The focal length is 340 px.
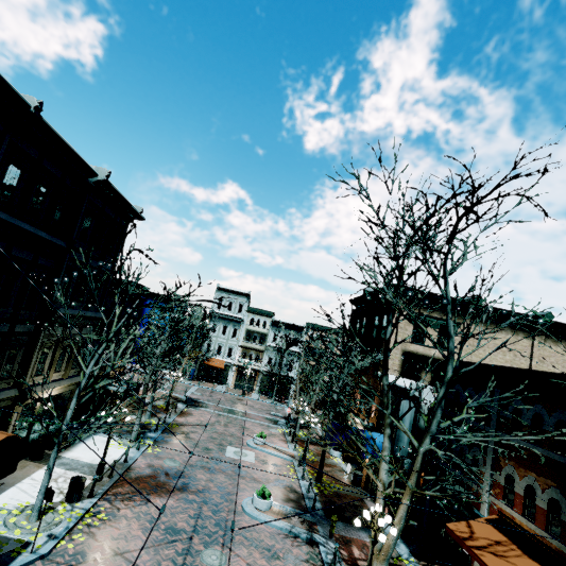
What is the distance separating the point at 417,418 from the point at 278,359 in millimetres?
33181

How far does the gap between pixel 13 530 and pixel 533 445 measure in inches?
728

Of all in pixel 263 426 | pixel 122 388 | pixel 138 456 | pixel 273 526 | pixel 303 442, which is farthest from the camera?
pixel 263 426

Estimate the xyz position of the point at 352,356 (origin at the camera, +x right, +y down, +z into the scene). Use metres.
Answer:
(4.60, 5.09, 23.39)

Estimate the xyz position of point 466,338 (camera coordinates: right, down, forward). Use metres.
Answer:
(5.64, 1.76, 10.86)

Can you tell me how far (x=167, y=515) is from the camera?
47.8 ft

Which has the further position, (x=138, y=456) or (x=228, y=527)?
(x=138, y=456)

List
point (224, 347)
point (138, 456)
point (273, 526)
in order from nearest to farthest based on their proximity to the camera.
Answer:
1. point (273, 526)
2. point (138, 456)
3. point (224, 347)

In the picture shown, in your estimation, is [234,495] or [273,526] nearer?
[273,526]

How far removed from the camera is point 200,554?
1265 centimetres

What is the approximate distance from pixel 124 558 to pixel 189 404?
23.2 meters

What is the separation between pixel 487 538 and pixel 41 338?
63.9 ft

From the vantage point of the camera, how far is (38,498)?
1187cm

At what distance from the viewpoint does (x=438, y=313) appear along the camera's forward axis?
25.0 metres

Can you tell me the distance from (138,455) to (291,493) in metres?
9.23

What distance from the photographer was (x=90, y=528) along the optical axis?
12.5 metres

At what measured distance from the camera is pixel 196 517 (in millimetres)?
14992

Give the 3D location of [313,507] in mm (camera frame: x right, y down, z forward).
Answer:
(1575, 12037, 18210)

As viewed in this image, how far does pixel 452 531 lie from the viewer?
12918 mm

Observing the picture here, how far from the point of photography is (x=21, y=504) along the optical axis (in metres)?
12.4

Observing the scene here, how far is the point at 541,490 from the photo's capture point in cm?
1214

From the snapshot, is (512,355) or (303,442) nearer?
(512,355)

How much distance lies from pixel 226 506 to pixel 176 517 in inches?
113
